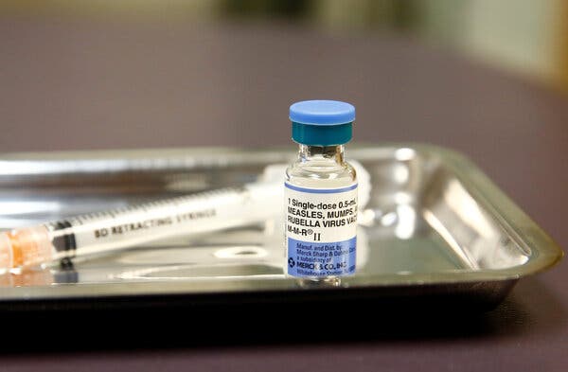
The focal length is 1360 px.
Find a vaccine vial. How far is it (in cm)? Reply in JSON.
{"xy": [320, 193], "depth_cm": 29.9}
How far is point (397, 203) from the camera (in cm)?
36.8
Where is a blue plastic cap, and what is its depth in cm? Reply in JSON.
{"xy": [322, 122], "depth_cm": 29.4}
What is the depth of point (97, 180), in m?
0.37
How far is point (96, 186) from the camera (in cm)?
37.2
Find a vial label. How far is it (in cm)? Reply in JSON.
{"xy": [321, 231], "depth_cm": 30.1}
